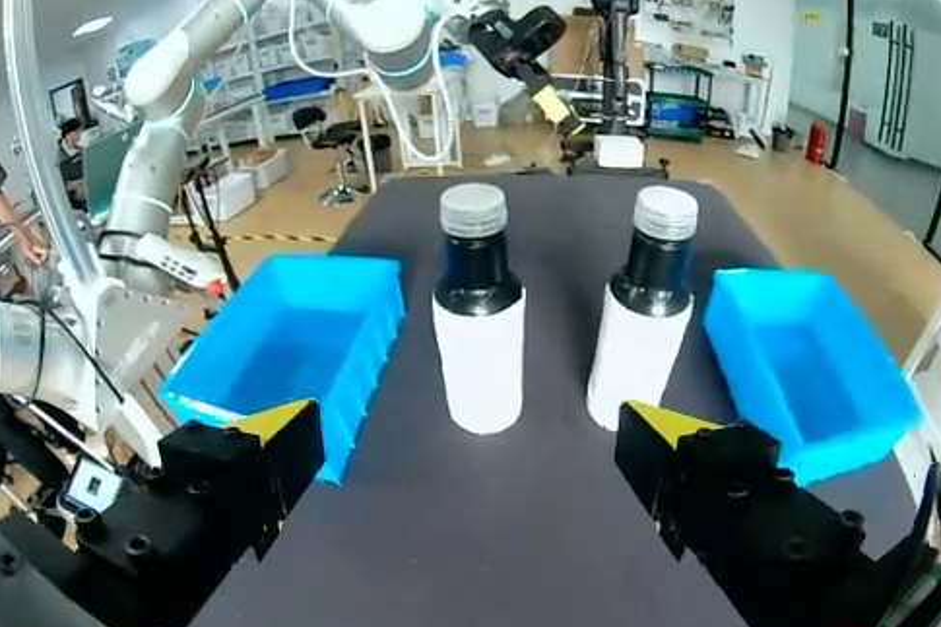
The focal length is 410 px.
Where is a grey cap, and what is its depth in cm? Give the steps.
Pixel: (474, 208)
Opposite edges: (441, 210), (507, 210)
Apparent span = 507 - 441 = 66 px
Physical span: about 3.8 cm
Depth = focal length * physical span / apparent span = 410 * 3.8 / 66 = 23.6 cm
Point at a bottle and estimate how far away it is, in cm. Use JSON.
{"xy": [647, 315], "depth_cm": 24.9}
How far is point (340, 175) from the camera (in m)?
2.72
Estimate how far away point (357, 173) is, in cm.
292.2
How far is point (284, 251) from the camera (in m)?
2.08
